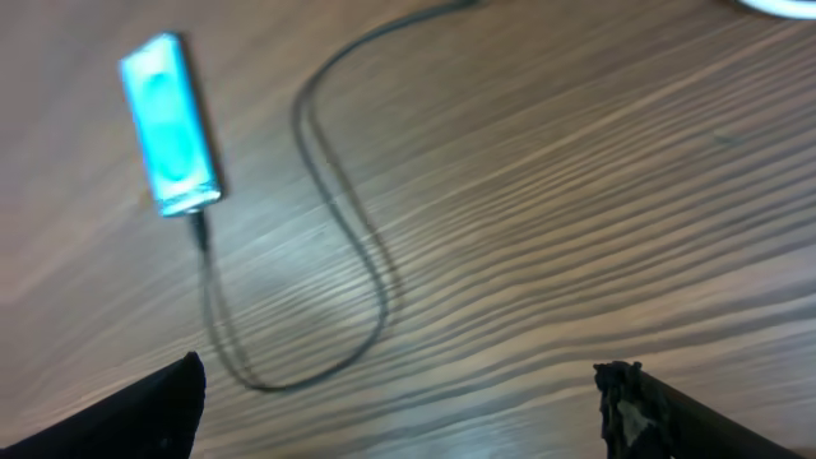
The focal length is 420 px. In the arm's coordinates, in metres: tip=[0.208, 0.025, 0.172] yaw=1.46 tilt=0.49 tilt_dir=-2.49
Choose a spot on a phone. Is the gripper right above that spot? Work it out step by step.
Phone: pixel (182, 177)
Spot straight below the gripper: (503, 261)
Error right in the picture ≈ -0.271 m
Error up in the picture ≈ 0.055 m
Picture right, in the arm's axes = (cos(yaw), sin(yaw)) = (cos(1.46), sin(1.46)) = (0.111, 0.994)
Picture up, in the arm's axes = (-sin(yaw), cos(yaw)) = (-0.994, 0.111)
Move = error right × picture right + error up × picture up = -0.271 × (0.111, 0.994) + 0.055 × (-0.994, 0.111) = (-0.085, -0.263) m
Goal = tip + move = (0.208, 0.025) + (-0.085, -0.263) = (0.123, -0.238) m
Distance to move = √((-0.085)² + (-0.263)²) = 0.276 m
Lined up (within 0.02 m)? 0.276 ≥ 0.02, so no
